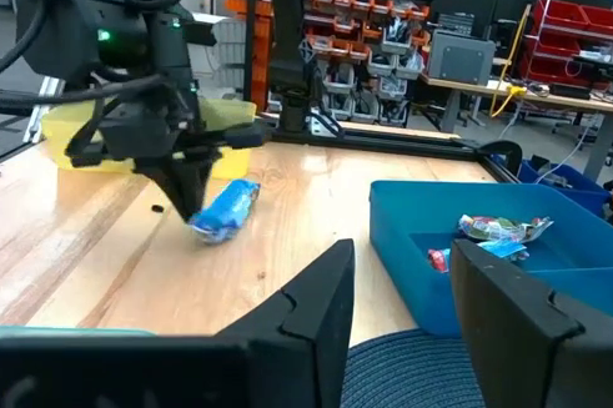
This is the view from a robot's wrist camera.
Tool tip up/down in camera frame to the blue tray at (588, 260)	down
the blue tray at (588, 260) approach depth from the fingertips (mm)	308
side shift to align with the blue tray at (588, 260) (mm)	246 to the right
